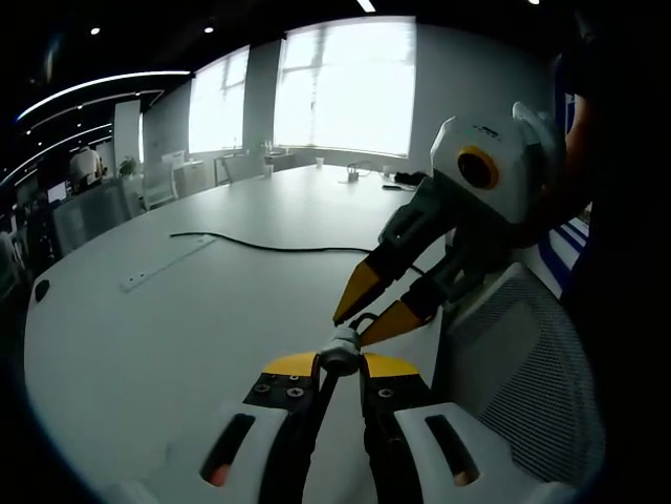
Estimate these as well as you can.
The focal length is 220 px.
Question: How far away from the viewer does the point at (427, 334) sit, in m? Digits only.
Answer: 0.317

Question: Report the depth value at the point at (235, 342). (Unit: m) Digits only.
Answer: 0.277

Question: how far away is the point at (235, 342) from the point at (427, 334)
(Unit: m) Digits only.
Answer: 0.290

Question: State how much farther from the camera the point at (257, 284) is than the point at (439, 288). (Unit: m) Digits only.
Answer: 0.266

